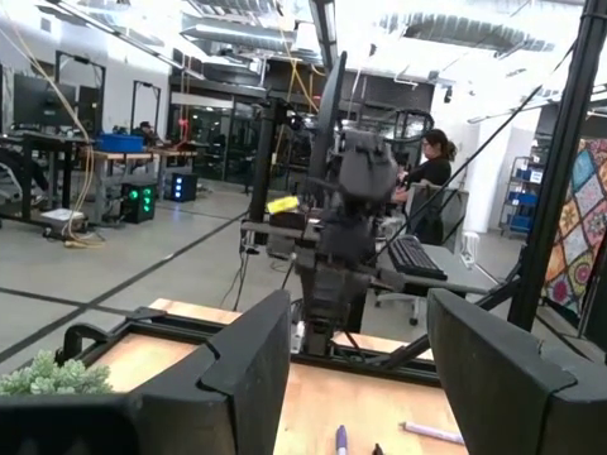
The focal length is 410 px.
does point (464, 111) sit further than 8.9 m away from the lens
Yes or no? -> no
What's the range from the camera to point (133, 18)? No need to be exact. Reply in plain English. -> 5.2 m from the camera.
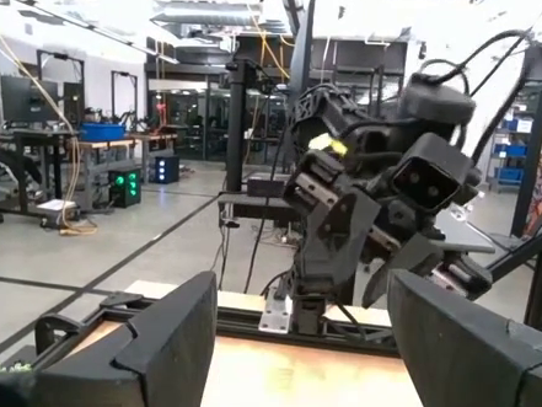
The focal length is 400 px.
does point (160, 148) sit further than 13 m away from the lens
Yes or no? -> no
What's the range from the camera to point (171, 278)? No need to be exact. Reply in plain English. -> 2.9 m from the camera.
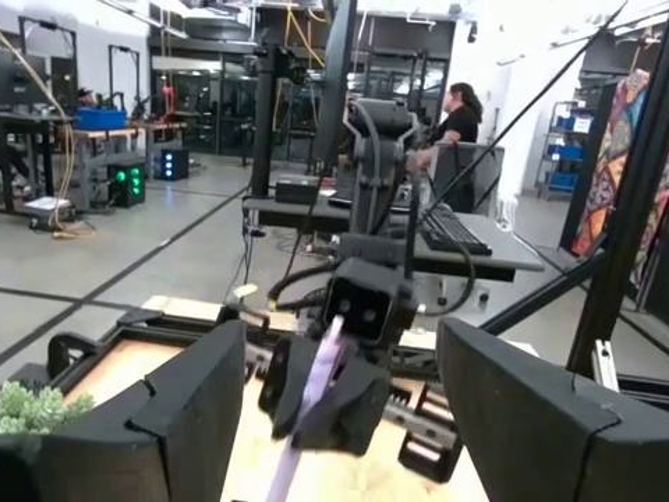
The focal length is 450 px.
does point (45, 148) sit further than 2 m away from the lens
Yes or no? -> yes
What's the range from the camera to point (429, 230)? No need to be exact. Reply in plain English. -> 1.3 m from the camera.
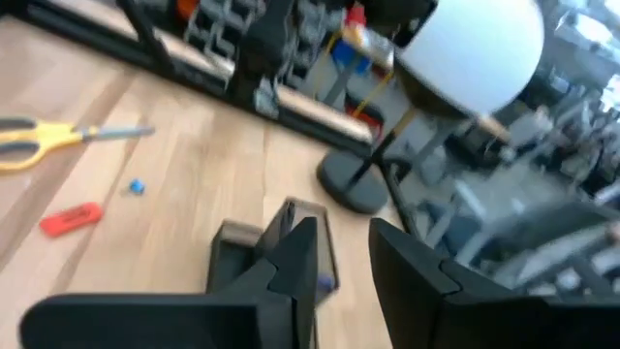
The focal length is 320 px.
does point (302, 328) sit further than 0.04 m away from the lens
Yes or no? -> yes
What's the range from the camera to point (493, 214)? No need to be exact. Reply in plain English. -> 1.5 m from the camera.
